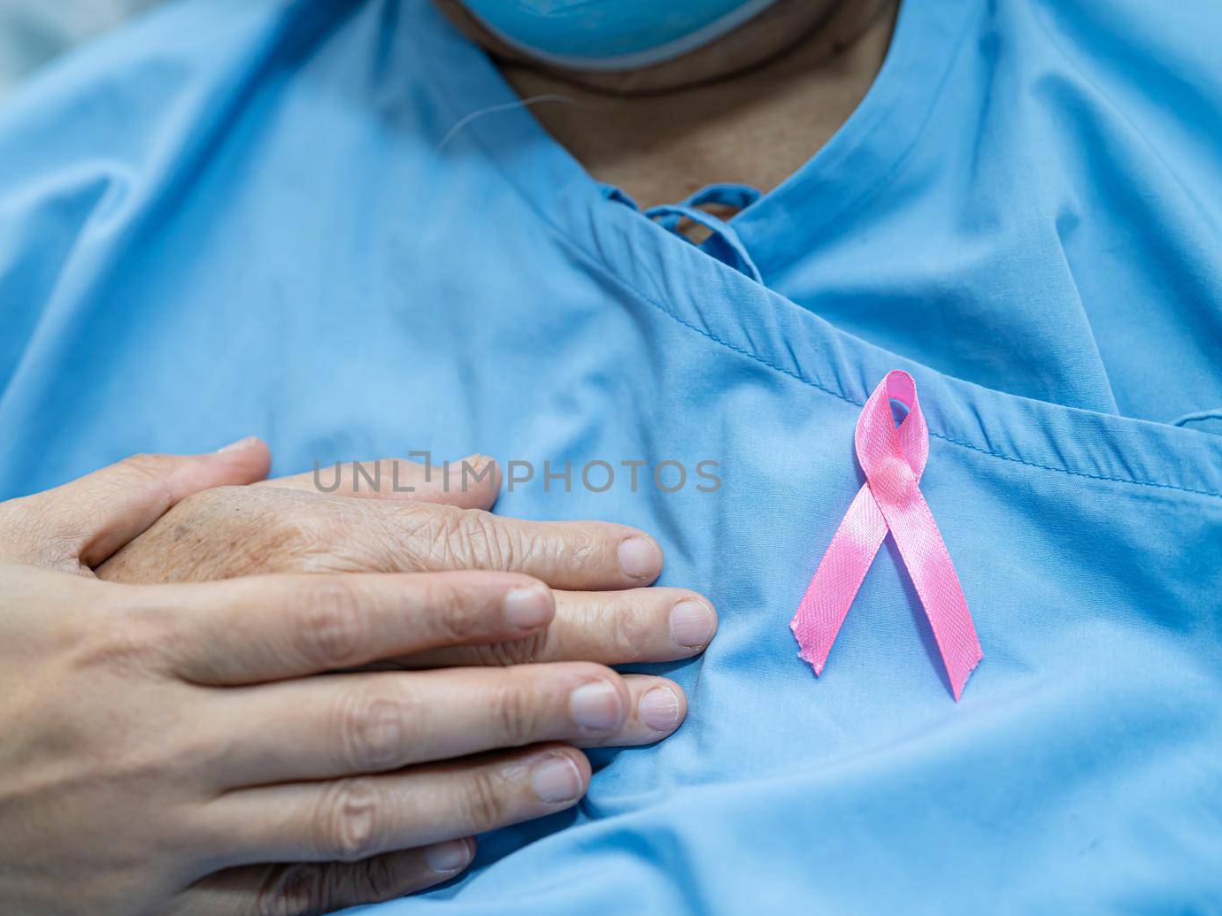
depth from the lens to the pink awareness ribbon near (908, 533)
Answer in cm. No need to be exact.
Roughly 35 centimetres.
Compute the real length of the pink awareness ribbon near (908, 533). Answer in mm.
It's about 78 millimetres long.
